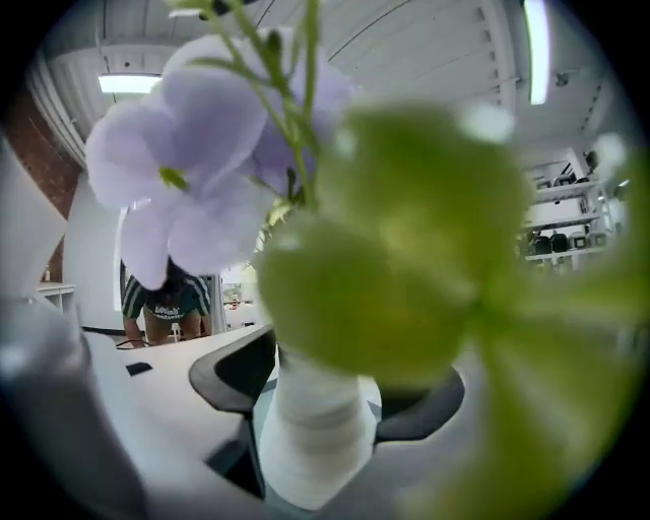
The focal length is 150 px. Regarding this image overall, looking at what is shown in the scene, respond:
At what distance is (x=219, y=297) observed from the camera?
0.313 m
